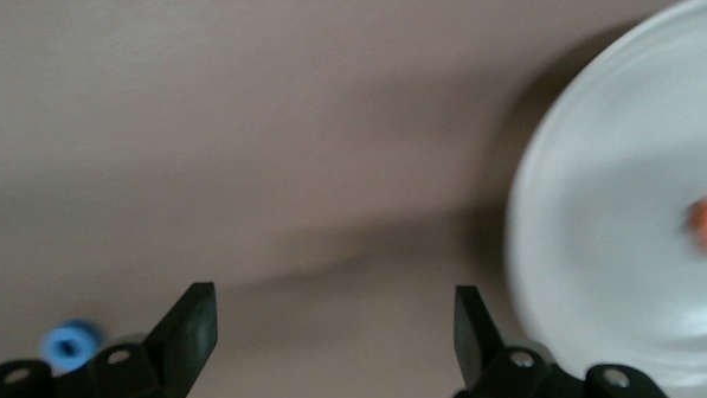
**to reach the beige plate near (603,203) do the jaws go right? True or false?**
True

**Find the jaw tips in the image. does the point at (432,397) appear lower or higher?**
Lower

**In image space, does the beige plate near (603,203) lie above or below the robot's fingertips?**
Above

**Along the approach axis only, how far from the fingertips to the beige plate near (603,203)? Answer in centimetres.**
4.9 cm

